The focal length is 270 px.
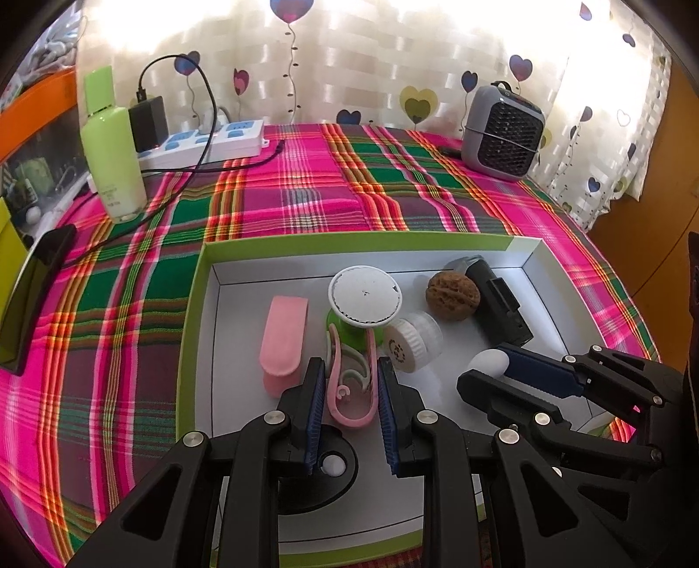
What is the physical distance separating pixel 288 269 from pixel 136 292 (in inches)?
4.34

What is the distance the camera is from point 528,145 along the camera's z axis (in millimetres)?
265

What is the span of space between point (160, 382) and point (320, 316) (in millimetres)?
97

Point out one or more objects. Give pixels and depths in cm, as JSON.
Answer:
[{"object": "pink clip", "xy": [353, 421], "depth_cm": 10.2}, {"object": "green-rimmed box", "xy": [194, 306], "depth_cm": 10.8}]

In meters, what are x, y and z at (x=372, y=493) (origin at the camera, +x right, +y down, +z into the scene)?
(0.011, 0.087, 0.097)

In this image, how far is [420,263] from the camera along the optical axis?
168mm

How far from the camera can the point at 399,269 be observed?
169mm

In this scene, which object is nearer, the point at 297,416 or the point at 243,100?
the point at 297,416

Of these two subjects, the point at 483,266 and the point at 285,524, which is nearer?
the point at 285,524

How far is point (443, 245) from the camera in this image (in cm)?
16.0

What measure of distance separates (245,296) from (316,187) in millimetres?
132

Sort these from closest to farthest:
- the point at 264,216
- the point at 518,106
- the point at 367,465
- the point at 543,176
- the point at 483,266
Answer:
the point at 367,465 → the point at 483,266 → the point at 264,216 → the point at 518,106 → the point at 543,176

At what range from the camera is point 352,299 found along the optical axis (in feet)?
0.39

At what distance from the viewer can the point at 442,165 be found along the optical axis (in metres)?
0.31

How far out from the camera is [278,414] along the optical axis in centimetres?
7.9

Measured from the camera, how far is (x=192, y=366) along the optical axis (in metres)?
0.10

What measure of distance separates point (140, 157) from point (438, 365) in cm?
37.0

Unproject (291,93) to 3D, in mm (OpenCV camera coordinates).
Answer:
(-90, -318, 326)
